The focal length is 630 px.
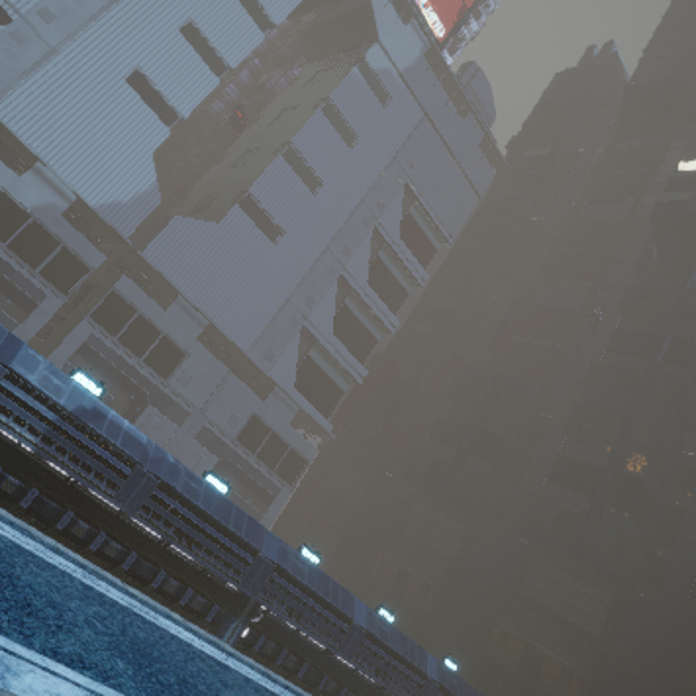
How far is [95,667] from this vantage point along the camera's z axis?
228 inches

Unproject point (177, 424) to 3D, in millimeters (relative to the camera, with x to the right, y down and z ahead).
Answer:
(-13063, 5392, 49361)

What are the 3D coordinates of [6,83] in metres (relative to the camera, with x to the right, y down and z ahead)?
(-21.89, -17.01, 37.43)

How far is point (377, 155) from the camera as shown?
189 ft

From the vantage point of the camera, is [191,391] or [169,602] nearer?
[169,602]

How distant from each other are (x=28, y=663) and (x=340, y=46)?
63980mm

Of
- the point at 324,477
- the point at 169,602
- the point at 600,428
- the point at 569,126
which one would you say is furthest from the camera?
the point at 569,126

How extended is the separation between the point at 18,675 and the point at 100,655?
166 cm

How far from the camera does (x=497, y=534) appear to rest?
52.6 metres

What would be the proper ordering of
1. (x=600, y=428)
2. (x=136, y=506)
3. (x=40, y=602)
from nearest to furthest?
(x=40, y=602) → (x=136, y=506) → (x=600, y=428)

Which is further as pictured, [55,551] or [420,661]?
[420,661]

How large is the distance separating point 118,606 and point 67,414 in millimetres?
11713

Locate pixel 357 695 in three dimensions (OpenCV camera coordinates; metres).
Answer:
(0.37, 14.06, 29.14)

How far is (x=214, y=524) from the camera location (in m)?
22.6

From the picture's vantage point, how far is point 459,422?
188ft

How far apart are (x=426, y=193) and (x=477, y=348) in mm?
16826

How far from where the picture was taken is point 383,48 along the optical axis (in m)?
55.9

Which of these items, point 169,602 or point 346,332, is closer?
point 169,602

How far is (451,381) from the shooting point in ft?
214

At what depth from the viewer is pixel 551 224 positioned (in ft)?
232

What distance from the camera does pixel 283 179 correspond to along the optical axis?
51400mm

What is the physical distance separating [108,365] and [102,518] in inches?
1058

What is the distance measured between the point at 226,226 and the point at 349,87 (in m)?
18.1
